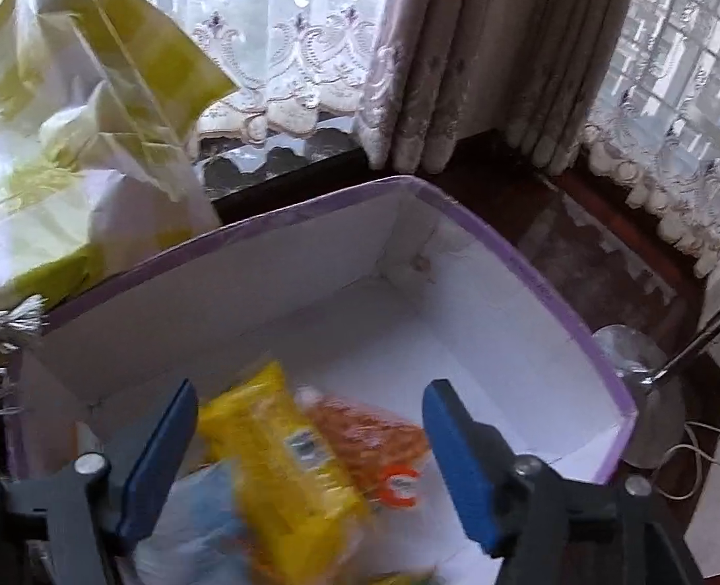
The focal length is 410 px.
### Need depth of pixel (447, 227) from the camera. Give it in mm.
about 304 millimetres

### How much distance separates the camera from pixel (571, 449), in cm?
about 26.0 centimetres

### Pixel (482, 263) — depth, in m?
about 0.294 metres

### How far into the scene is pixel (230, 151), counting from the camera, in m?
about 1.033 metres

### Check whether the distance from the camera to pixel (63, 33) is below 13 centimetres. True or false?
false

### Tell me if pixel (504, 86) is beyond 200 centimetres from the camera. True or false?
false

